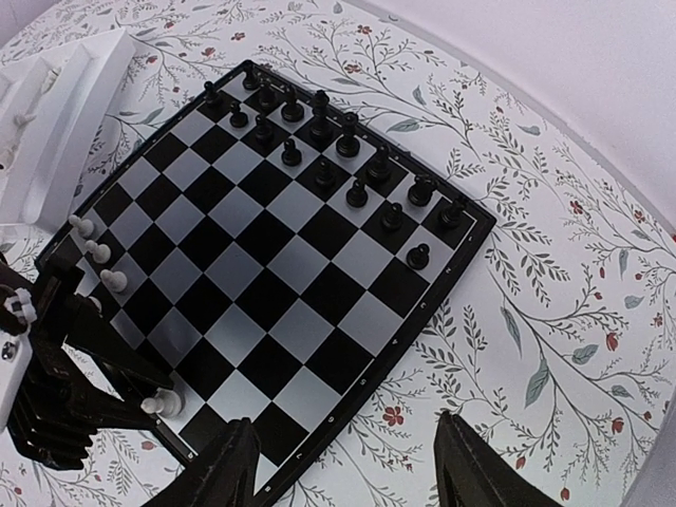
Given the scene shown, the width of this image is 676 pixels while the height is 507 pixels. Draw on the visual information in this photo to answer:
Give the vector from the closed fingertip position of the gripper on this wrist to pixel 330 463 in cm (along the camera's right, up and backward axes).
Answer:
(-0.8, -9.0, -12.0)

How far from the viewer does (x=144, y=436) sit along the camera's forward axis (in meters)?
0.213

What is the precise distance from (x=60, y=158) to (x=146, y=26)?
0.249 metres

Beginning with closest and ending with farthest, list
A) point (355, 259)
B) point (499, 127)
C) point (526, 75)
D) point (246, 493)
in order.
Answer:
1. point (246, 493)
2. point (355, 259)
3. point (499, 127)
4. point (526, 75)

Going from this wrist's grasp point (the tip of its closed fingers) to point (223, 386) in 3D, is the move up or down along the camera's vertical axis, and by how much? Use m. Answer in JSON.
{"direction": "down", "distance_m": 0.035}

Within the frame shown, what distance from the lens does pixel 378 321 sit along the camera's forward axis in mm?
232

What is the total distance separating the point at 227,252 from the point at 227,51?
250mm

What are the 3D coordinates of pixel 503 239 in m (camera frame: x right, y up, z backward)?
(0.133, 0.009, -0.273)

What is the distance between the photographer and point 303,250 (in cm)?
24.8

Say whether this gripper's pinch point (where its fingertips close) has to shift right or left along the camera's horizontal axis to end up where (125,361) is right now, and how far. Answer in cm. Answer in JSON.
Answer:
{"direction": "left", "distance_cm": 12.0}

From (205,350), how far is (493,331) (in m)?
0.205

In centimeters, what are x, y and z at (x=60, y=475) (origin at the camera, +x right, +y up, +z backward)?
(-22.9, -18.5, -19.3)

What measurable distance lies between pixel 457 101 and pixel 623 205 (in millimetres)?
205

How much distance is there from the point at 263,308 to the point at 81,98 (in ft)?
1.146

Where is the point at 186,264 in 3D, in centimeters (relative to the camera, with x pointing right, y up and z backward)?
(-11.0, -1.0, -24.2)

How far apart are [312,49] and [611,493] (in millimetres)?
519

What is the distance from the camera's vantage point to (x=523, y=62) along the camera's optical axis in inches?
12.92

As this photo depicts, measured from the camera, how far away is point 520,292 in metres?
0.257

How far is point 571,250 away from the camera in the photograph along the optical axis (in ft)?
0.888

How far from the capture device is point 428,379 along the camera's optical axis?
9.22 inches

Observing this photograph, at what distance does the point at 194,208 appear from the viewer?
25.8cm

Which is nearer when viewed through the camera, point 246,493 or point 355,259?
point 246,493

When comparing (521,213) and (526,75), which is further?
(526,75)

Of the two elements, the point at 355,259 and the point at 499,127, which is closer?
the point at 355,259

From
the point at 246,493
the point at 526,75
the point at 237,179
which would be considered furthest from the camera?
the point at 526,75

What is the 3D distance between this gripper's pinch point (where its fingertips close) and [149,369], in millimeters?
144

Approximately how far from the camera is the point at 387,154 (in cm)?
24.5
